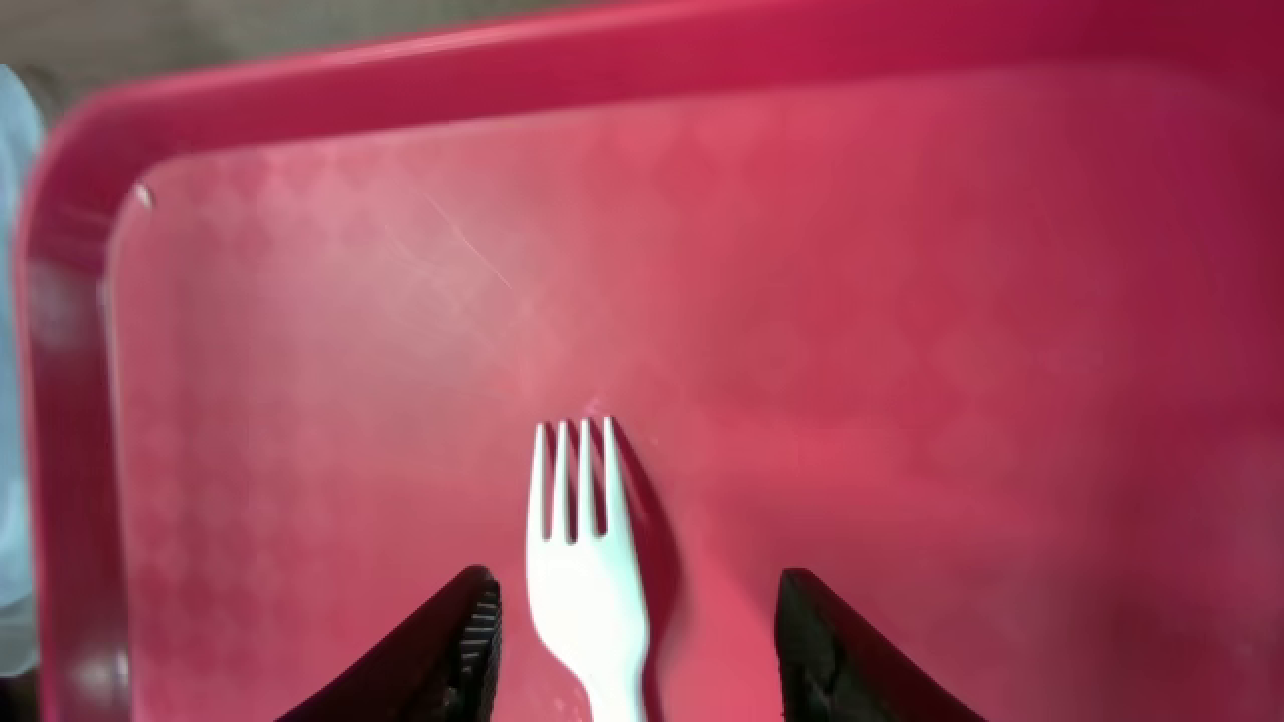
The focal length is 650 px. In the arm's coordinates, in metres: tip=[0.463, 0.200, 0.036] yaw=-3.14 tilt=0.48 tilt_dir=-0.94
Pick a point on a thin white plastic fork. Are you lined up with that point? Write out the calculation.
Thin white plastic fork: pixel (586, 594)
Going straight down, the gripper lands at: (695, 520)
Gap right in the picture: about -0.020 m
Gap up in the picture: about -0.015 m
Picture right, in the arm's axes = (cos(yaw), sin(yaw)) = (cos(-3.14), sin(-3.14)) = (-1.000, -0.002)
Picture up, in the arm's axes = (-sin(yaw), cos(yaw)) = (0.002, -1.000)
Move = gap right * picture right + gap up * picture up = -0.020 * (-1.000, -0.002) + (-0.015) * (0.002, -1.000) = (0.020, 0.015) m
Target = tip + move = (0.463, 0.200) + (0.020, 0.015) = (0.483, 0.215) m
Length of the move = sqrt(0.020^2 + 0.015^2) = 0.025 m
Lined up (within 0.02 m)? 0.025 >= 0.02, so no
